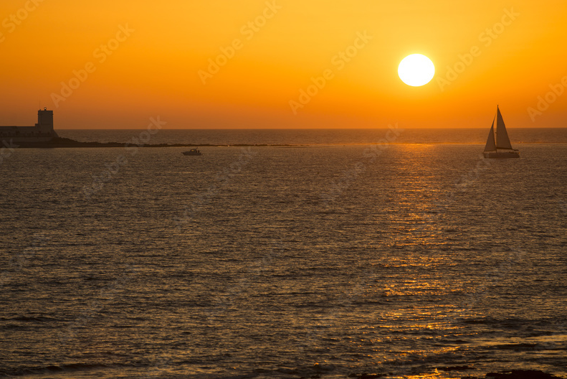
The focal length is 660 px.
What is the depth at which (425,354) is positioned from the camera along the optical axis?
24441 mm

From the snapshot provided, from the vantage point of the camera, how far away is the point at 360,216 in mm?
70609

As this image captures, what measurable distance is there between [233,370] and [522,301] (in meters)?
16.8

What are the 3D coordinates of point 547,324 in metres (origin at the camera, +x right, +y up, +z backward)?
(11.31, -5.79, -28.17)

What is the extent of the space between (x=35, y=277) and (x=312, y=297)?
55.9ft

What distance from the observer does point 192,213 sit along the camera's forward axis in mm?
72851

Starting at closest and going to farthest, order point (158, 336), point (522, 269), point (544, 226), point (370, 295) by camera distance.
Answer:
point (158, 336), point (370, 295), point (522, 269), point (544, 226)

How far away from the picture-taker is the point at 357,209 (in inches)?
3065

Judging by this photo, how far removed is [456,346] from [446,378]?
408cm

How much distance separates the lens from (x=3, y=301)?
3285 cm

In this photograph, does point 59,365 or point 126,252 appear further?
point 126,252

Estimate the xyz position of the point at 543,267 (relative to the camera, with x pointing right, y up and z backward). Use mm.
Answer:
(16461, -4923, -41556)

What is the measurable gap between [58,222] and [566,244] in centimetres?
4650

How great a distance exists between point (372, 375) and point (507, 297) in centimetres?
1429

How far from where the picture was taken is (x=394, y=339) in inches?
1040

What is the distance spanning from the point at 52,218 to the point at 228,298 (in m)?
40.5

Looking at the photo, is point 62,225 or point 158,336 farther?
point 62,225

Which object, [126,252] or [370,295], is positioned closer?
[370,295]

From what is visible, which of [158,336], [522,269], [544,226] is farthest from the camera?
[544,226]

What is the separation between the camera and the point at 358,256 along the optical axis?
46.3 meters

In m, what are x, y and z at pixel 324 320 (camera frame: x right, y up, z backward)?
(1.83, -5.87, -29.43)

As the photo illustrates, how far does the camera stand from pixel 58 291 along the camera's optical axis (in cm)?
3514

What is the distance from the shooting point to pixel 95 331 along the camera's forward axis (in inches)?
1100
